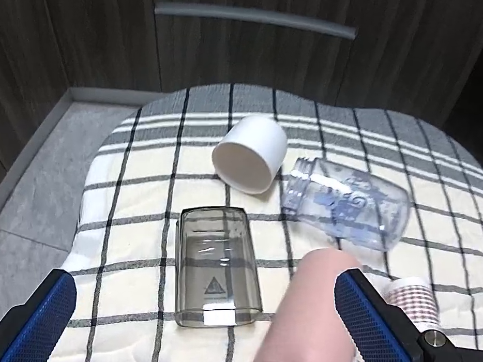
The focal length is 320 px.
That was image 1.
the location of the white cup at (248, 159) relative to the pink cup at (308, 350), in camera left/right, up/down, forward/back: 0.025 metres left, 0.131 metres up and 0.126 metres forward
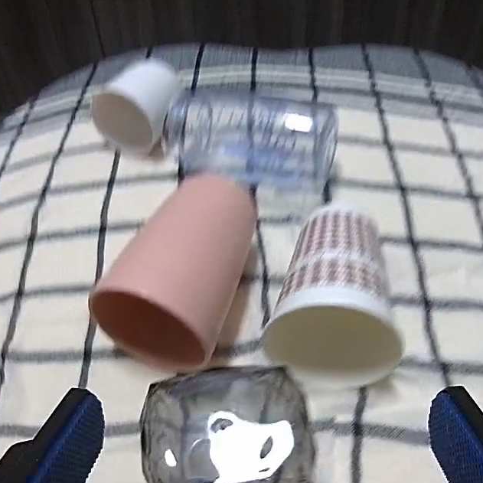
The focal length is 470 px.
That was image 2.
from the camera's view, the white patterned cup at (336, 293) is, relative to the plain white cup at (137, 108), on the right.
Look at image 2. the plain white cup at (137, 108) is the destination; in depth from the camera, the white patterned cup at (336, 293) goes farther
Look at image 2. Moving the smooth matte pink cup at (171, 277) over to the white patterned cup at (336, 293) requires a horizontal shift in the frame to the right.
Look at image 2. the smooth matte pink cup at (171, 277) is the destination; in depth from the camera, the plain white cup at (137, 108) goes closer
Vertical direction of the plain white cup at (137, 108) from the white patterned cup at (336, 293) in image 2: up
